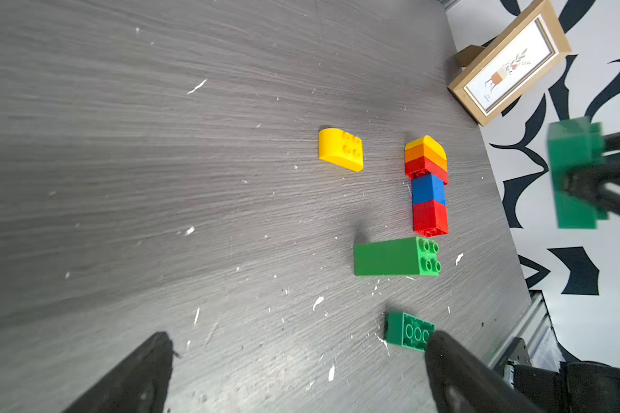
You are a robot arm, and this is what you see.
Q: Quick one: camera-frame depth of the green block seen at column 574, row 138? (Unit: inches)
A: Depth: 6.3 inches.
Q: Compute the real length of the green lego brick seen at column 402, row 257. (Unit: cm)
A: around 7.9 centimeters
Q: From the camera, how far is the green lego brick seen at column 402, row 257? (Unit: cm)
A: Roughly 24.5 centimeters.
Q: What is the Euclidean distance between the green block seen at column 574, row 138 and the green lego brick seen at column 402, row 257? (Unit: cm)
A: Roughly 13.8 centimeters in a straight line.
